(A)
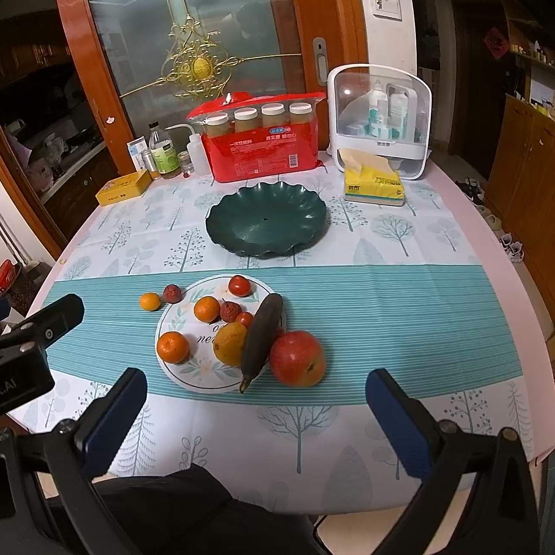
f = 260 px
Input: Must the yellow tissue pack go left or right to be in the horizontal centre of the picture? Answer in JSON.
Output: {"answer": "left"}
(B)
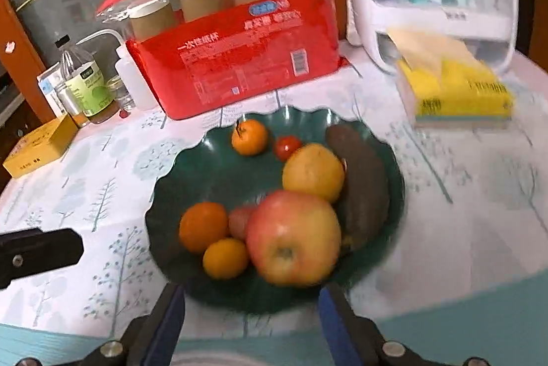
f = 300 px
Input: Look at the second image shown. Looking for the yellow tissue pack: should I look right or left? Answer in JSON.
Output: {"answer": "left"}
